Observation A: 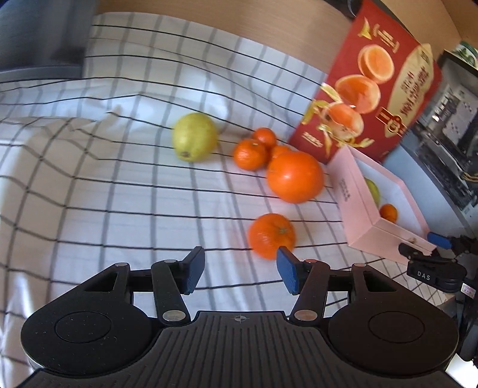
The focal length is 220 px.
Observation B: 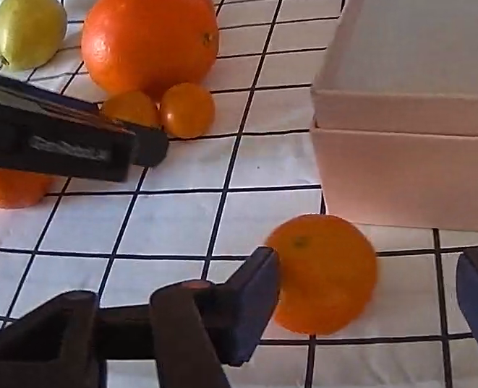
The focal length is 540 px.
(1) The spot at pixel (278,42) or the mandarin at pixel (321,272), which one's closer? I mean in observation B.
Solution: mandarin at pixel (321,272)
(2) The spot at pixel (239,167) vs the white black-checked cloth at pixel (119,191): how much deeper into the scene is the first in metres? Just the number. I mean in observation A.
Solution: 0.105
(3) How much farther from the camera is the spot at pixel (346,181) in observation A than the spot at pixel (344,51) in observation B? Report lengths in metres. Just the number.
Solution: 0.149
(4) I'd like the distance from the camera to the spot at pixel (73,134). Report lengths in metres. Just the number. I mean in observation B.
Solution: 0.169
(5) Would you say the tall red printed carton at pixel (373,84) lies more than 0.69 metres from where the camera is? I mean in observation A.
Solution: no
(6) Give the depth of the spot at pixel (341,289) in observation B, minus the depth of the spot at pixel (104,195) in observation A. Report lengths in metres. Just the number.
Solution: -0.028
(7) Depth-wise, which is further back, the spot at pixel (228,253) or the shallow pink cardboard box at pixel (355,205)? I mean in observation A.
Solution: shallow pink cardboard box at pixel (355,205)
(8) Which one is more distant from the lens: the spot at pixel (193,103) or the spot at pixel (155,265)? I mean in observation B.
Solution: spot at pixel (193,103)
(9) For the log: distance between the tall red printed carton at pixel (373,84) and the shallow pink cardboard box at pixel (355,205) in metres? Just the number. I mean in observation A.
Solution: 0.223
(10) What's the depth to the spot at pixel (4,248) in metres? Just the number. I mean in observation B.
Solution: 0.263
